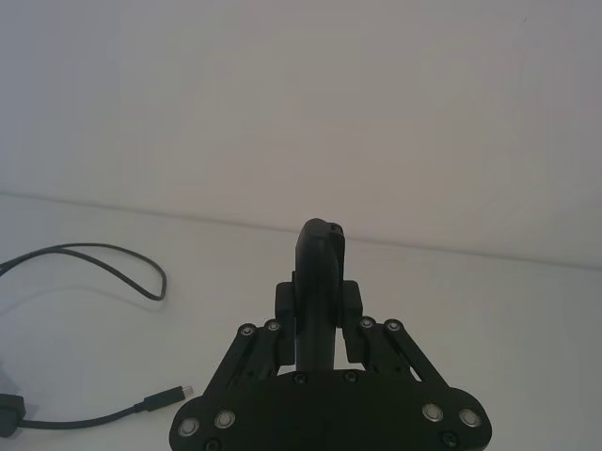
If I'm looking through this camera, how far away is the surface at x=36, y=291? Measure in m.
I'd say 0.399 meters.

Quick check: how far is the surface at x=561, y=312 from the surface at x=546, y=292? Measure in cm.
It comes to 3.3 centimeters.

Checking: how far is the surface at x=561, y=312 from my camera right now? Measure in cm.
The surface at x=561, y=312 sits about 39.2 centimeters away.

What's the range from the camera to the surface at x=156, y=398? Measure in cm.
Depth: 28.1 centimeters.

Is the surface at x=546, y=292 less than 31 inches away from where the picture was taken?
yes

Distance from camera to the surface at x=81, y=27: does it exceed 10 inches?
yes

